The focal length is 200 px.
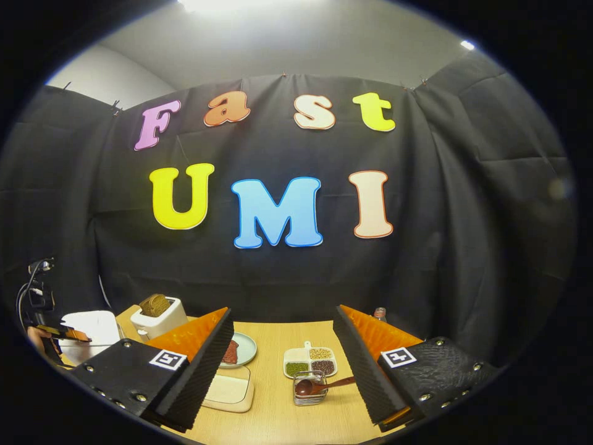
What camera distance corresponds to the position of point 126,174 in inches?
26.46

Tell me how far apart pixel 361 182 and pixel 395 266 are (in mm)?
442

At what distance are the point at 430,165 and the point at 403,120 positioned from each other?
311 mm

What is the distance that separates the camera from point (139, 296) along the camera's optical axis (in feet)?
2.250

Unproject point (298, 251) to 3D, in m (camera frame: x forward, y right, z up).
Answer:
(0.766, 0.009, -0.130)

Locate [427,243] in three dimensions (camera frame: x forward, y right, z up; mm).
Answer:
(751, 591, -100)

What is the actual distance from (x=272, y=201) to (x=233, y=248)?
261mm

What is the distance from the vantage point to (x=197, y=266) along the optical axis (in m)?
0.737

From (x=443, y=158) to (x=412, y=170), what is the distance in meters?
0.208

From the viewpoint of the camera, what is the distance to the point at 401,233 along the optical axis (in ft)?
2.592

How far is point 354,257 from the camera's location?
0.776 m

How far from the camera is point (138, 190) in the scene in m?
0.694

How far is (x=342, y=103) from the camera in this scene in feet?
2.653

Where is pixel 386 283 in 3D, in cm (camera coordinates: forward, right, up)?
(77.9, 40.3, -30.4)

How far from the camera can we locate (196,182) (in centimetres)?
73.7

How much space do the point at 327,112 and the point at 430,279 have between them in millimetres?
998

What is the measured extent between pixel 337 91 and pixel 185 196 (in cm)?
95.5

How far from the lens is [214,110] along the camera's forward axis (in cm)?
75.2
